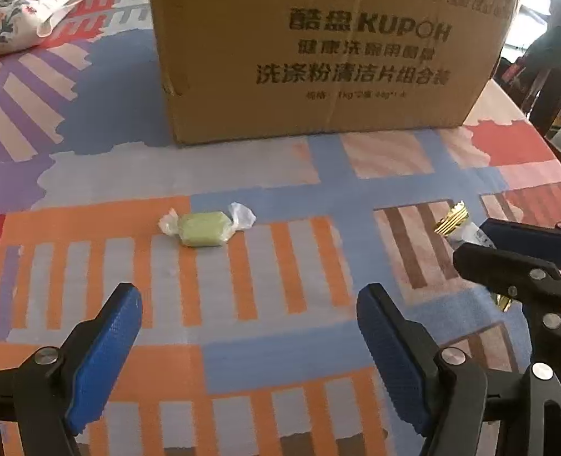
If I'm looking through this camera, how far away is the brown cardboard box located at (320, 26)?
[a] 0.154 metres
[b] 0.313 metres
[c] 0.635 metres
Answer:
[a] 0.154 metres
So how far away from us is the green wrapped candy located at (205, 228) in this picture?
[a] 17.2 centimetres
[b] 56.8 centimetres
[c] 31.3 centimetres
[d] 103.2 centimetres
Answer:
[a] 17.2 centimetres
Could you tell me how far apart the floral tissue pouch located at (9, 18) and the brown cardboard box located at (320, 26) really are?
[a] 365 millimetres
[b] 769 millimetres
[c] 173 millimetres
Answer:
[a] 365 millimetres
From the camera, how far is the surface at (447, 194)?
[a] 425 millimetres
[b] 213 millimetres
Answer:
[b] 213 millimetres
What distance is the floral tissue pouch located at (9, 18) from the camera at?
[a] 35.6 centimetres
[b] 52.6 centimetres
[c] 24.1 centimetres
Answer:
[c] 24.1 centimetres
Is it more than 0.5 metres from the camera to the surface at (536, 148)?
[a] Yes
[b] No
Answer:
[b] No
